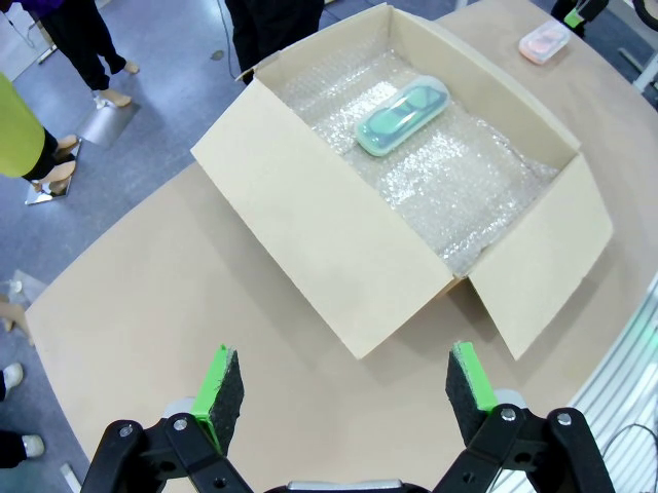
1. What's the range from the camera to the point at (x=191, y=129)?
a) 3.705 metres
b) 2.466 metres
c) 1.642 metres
c
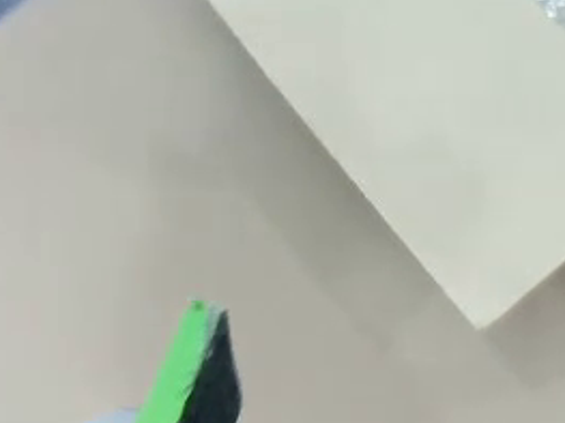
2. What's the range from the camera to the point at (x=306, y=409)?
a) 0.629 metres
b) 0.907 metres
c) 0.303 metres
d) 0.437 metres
d
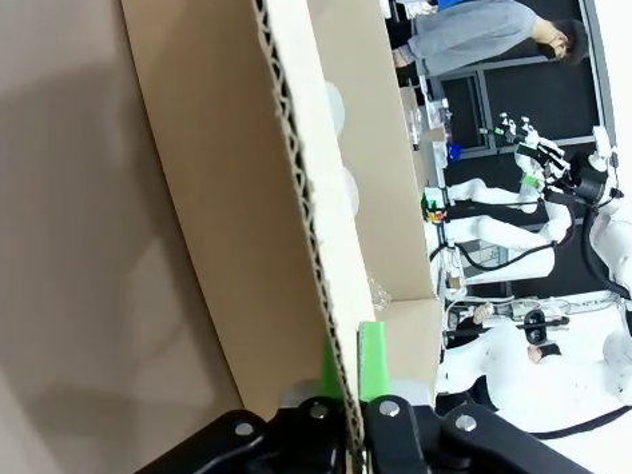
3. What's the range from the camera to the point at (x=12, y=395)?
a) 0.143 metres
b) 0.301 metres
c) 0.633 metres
a
